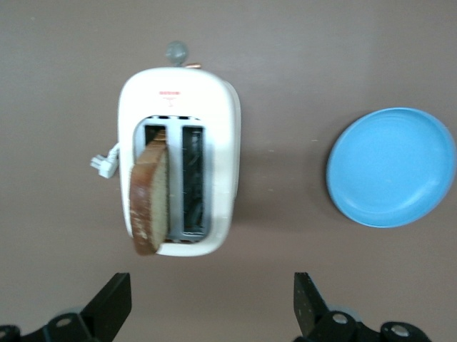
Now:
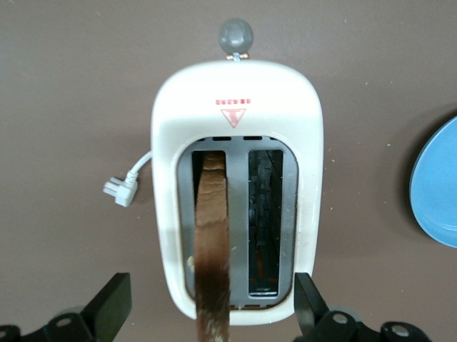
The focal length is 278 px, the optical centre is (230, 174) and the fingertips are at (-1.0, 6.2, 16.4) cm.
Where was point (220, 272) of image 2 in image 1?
[143, 187]
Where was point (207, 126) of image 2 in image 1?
[153, 108]
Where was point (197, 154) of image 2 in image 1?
[149, 129]
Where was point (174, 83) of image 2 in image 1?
[134, 79]
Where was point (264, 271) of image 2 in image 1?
[199, 222]
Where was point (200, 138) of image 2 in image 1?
[149, 116]
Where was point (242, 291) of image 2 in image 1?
[177, 228]
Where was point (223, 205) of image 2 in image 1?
[155, 155]
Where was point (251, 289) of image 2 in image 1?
[186, 230]
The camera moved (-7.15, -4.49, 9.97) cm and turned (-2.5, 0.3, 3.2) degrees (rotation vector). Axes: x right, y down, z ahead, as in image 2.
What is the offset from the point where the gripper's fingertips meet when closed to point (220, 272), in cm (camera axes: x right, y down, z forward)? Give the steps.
Match in image 1: (143, 187)
Lens distortion: small
Without the rotation = (143, 187) rotated by (2.5, -0.3, -3.2) degrees = (142, 180)
Shift in y = 180 - 272 = -92 px
Pixels from centre = 180 - 174 = 6 px
Depth = (focal length × move down - pixels from centre × move ahead) / shift = (278 × (-4.49) - 6 × 9.97) / (-92) = (-1248.22 - 59.82) / (-92) = -1308.04 / (-92) = 14.2 cm
Right of the camera = (x - centre x) × depth / focal length = (220 - 230) × 14.2 / 278 = -0.5 cm
Down from the camera = (y - centre y) × depth / focal length = (272 - 174) × 14.2 / 278 = 5.0 cm
Offset = (right, down, depth) - fingertips = (-0.5, 5.0, 14.2) - (-1.0, 6.2, 16.4) = (0.5, -1.2, -2.2) cm
Would closing now pinch that exact spot? maybe
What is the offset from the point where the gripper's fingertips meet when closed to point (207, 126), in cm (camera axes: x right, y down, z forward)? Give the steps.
Match in image 1: (153, 108)
Lens distortion: small
Without the rotation = (153, 108) rotated by (2.5, -0.3, -3.2) degrees = (147, 99)
Shift in x = 147 - 207 = -60 px
Pixels from centre = 147 - 230 = -83 px
Depth = (focal length × move right - pixels from centre × move ahead) / shift = (278 × (-7.15) - (-83) × 9.97) / (-60) = (-1987.7 - (-827.51)) / (-60) = -1160.19 / (-60) = 19.3 cm
Right of the camera = (x - centre x) × depth / focal length = (207 - 230) × 19.3 / 278 = -1.6 cm
Down from the camera = (y - centre y) × depth / focal length = (126 - 174) × 19.3 / 278 = -3.3 cm
Offset = (right, down, depth) - fingertips = (-1.6, -3.3, 19.3) - (-1.0, 6.2, 16.4) = (-0.6, -9.5, 2.9) cm
Would closing now pinch that exact spot? no
